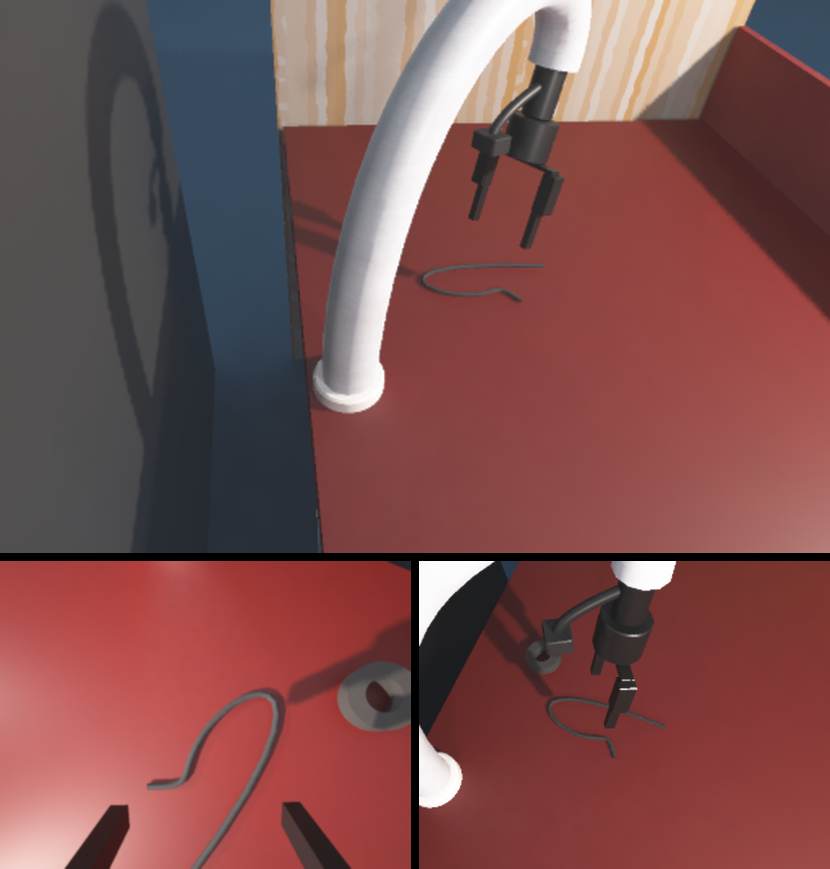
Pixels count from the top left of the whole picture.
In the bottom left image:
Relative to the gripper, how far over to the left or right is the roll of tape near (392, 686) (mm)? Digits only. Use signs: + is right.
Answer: 174
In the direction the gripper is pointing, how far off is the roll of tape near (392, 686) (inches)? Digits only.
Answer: 3.4
